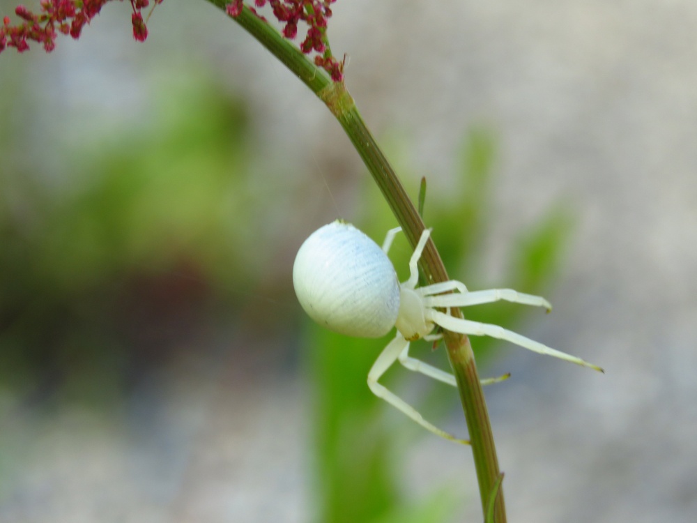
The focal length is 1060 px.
Estimate the true distance between the point at 315,252 and the point at 387,281. -> approx. 0.2 in
So how far away from us is the white crab spider in this picture? -> approx. 2.5 in
What's the z-distance of the point at 387,281 from the camera? -> approx. 2.5 in
